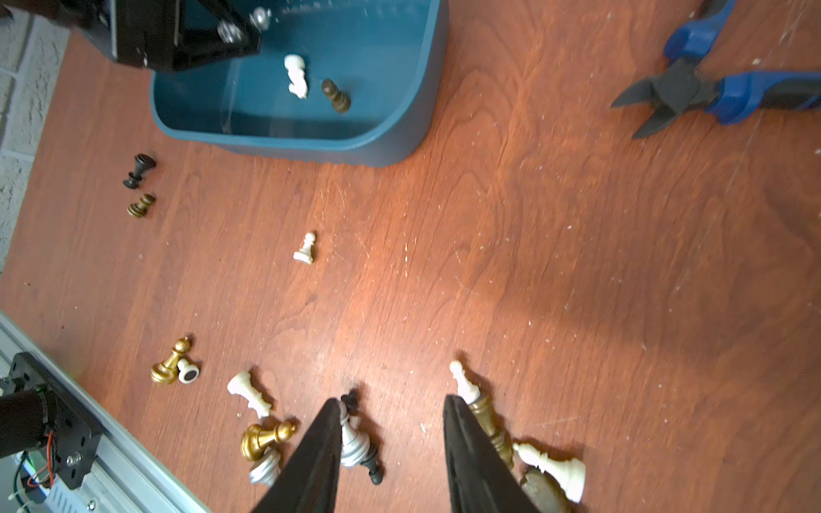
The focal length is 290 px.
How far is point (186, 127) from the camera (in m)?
0.256
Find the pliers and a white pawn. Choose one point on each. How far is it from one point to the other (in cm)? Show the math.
Pliers: at (680, 91), depth ~ 15.4 cm
White pawn: at (240, 387), depth ~ 25.0 cm
Gap in the image plane ~ 34.5 cm
Depth gap = 25.0 - 15.4 = 9.6 cm
Straight-line distance = sqrt(gap in the image plane**2 + depth gap**2) = sqrt(34.5**2 + 9.6**2) = 35.8 cm
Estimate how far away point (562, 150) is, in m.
0.188
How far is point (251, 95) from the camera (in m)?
0.283
